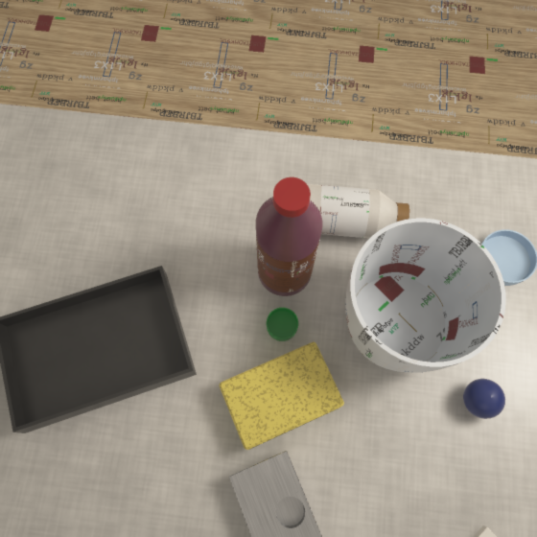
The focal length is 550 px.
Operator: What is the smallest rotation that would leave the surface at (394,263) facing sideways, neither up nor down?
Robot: 10 deg
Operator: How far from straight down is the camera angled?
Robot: 19 deg
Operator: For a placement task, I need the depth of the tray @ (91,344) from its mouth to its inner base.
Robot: 2.4cm
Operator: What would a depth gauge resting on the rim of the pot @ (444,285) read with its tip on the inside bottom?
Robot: 11.8cm
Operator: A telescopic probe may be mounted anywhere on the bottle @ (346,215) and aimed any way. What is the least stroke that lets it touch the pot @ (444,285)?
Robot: 3.1cm
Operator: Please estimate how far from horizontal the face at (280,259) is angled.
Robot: 90 deg
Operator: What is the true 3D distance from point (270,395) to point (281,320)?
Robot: 8.7cm
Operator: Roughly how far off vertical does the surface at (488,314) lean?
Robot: 3 deg
